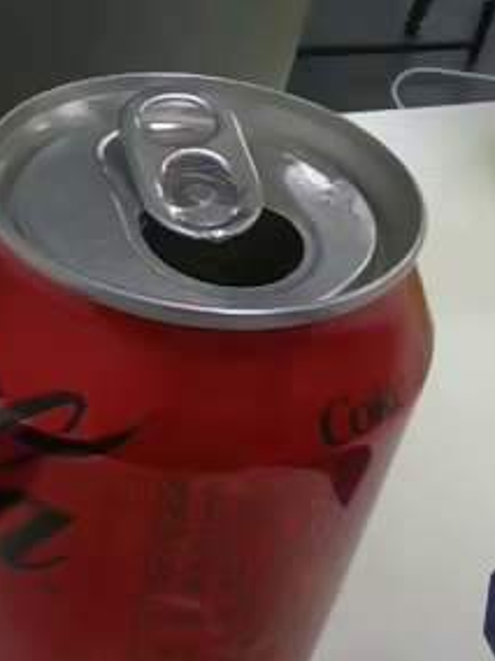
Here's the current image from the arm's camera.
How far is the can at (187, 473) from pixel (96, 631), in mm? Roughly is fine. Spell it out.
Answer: thirty-four millimetres
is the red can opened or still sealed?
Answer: opened, tab still attached
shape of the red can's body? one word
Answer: cylindrical
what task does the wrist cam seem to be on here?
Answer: unclear, maybe approaching a drink can
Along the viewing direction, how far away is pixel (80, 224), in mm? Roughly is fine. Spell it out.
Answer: one hundred six millimetres
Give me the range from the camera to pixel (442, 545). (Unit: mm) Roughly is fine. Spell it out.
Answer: two hundred thirty-five millimetres
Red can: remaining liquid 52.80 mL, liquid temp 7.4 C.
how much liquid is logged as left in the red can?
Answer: The red can has 52.80 mL of liquid left.
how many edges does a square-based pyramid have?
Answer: 8 edges
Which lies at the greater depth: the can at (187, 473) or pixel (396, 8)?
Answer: pixel (396, 8)
